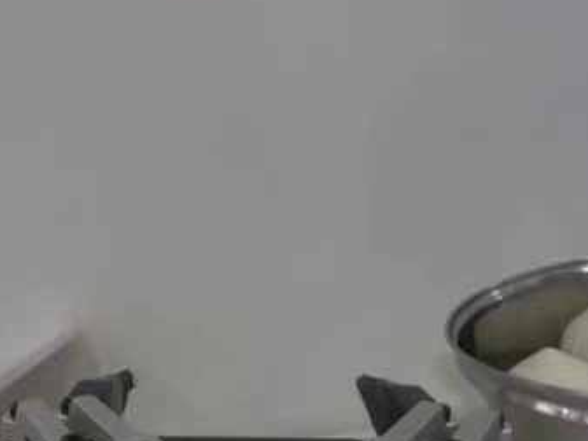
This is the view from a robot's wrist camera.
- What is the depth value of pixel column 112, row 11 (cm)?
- Approximately 75.2 cm.
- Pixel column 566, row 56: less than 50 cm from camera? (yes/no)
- No.
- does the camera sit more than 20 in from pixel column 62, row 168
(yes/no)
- Yes.
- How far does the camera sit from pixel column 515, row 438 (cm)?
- Approximately 32.6 cm.
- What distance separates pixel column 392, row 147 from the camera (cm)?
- Approximately 72.4 cm.
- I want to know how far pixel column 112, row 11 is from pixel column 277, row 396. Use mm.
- Approximately 559 mm.
